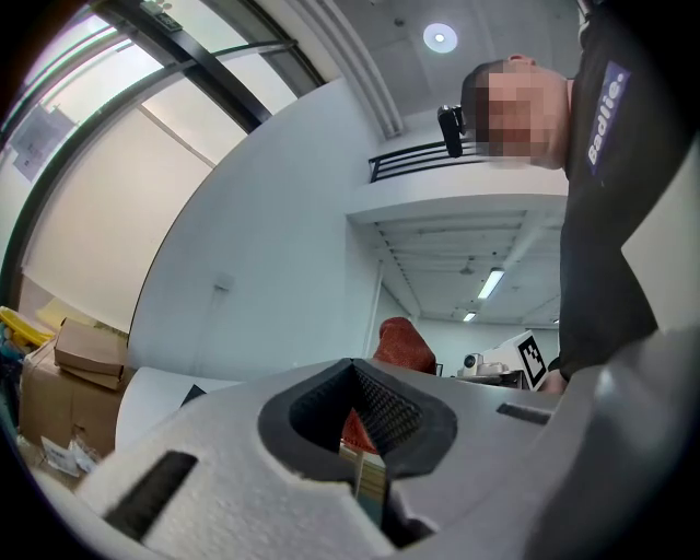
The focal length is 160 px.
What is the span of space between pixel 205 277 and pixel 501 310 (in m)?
5.535

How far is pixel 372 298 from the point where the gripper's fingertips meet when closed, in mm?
2254

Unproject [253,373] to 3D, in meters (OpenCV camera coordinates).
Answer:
(-0.603, 0.589, 0.858)

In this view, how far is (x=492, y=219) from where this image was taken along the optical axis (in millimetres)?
1441

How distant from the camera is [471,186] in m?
1.138

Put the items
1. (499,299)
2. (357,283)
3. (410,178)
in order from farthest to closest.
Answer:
1. (499,299)
2. (357,283)
3. (410,178)

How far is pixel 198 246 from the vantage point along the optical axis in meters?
0.625

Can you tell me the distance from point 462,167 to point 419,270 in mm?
1913

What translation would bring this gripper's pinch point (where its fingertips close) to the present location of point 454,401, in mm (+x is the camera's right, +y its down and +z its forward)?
(36, -1, -57)

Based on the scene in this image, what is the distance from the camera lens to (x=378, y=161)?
216.0 centimetres

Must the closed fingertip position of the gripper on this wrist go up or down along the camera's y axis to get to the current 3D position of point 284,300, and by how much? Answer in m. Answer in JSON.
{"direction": "down", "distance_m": 0.093}

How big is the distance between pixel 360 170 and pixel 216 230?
1.949 metres

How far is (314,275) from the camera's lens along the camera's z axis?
4.393 feet

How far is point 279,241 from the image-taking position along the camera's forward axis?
1.038m

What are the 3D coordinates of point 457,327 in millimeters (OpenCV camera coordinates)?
(3431, 1556, 4629)

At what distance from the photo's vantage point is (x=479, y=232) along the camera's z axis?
1680 millimetres

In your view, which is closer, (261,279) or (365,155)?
(261,279)

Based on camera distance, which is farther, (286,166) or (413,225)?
(413,225)

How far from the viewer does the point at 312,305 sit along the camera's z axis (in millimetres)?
1319

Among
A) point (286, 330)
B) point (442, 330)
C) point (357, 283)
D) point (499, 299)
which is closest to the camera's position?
point (286, 330)

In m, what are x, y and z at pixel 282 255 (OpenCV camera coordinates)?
(-0.459, -0.161, 1.070)

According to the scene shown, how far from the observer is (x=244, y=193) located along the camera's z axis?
80.2cm

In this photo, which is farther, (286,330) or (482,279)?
(482,279)

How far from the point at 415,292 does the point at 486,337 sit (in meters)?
3.013

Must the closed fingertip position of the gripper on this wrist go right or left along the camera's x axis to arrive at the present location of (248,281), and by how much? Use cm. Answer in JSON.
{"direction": "left", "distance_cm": 59.6}

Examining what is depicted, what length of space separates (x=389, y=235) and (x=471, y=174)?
127.6 cm

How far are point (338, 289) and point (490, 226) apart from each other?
189.8 cm
